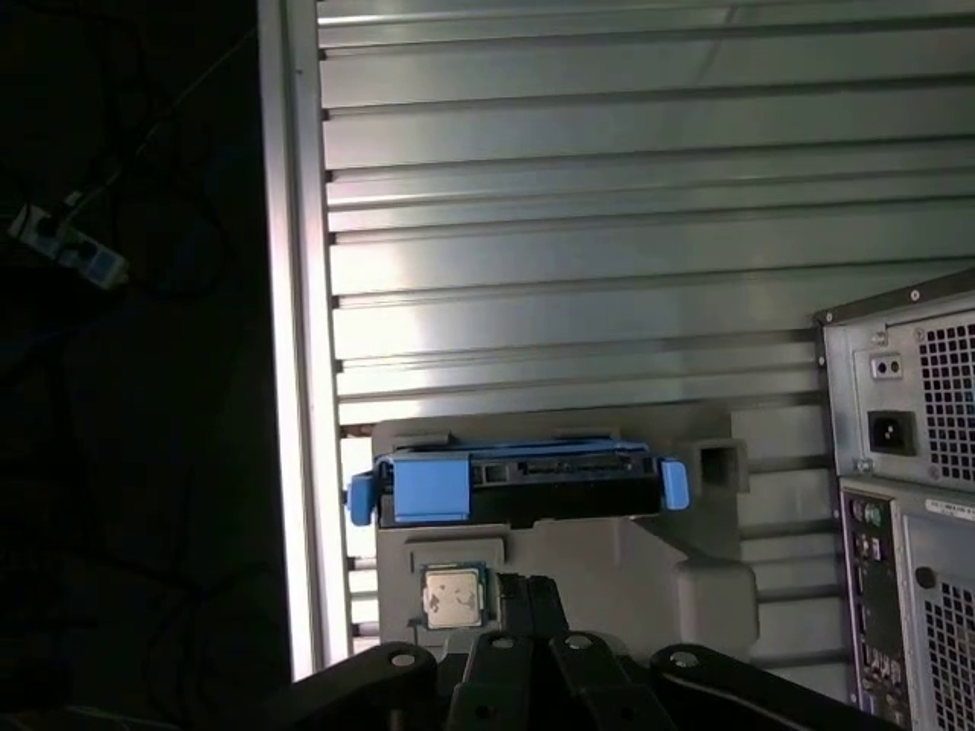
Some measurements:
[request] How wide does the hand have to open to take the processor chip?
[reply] approximately 3.5 cm
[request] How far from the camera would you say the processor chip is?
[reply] approximately 34.3 cm
